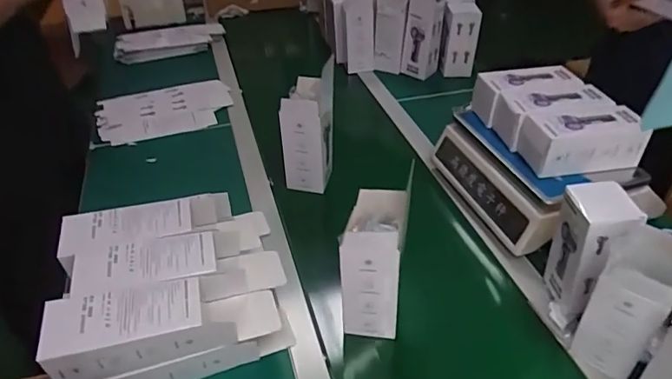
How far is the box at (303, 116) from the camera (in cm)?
89.7
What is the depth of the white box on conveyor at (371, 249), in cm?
64.3
